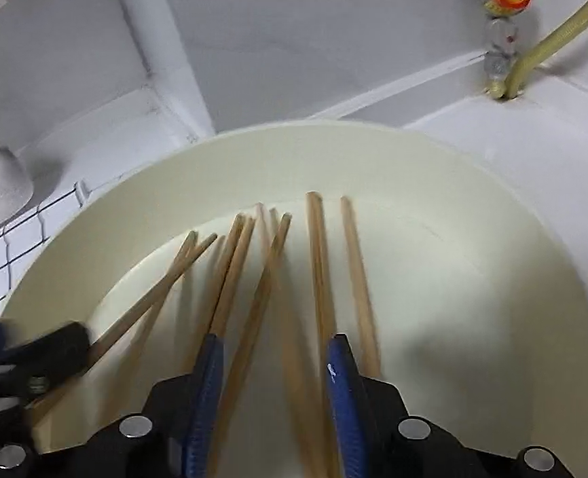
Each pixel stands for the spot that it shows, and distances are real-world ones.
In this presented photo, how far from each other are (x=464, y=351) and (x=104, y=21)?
494 mm

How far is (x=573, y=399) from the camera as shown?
4.83 inches

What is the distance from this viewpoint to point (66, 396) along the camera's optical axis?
206 millimetres

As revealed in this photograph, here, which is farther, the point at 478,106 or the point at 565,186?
the point at 478,106

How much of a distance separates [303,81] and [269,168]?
8.5cm

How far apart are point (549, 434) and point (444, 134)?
0.273 metres

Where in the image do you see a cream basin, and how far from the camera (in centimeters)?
(509, 212), 17.8 centimeters

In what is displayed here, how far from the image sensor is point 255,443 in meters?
0.178

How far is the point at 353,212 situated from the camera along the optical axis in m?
0.260

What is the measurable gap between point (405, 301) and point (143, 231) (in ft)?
0.557

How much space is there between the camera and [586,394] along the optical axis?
0.114 meters

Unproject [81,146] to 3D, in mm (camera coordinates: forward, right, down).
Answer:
(473, -269, -119)

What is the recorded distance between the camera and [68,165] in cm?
45.9

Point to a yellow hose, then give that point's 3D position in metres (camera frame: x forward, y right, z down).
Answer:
[570,22], at (0.239, 0.216, -0.169)

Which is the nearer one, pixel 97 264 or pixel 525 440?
pixel 525 440

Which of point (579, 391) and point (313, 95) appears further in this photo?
point (313, 95)

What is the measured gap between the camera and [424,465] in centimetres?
6.6

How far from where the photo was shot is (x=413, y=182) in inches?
9.20

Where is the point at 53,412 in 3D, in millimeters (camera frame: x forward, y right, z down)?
(199, -140, 101)
